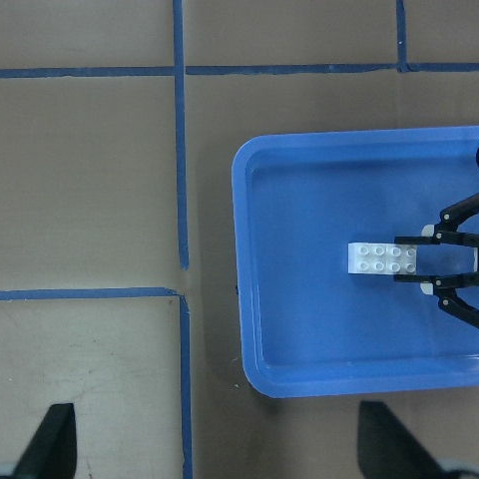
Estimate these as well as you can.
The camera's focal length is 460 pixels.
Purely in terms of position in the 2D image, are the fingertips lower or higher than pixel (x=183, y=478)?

Higher

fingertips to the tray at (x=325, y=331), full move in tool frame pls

Right: 0.140 metres; down: 0.075 metres; forward: 0.328 metres

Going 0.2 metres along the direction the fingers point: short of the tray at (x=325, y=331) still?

Yes

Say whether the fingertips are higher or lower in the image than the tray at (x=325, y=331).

Lower

